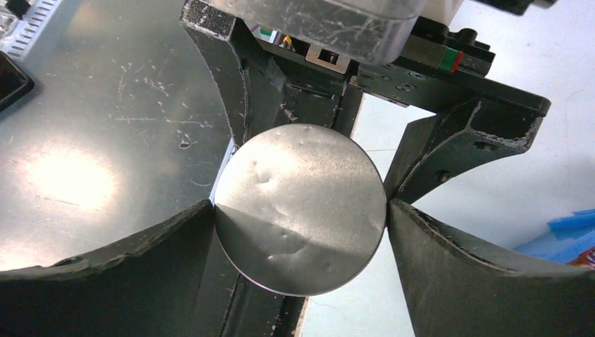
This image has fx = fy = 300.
Input: Let me know the depth of point [11, 129].
Output: About 41.3 cm.
Input: Let me know the depth of point [577, 50].
Output: About 48.6 cm.
Input: Let me know the depth of point [533, 297].
Output: About 5.3 cm.
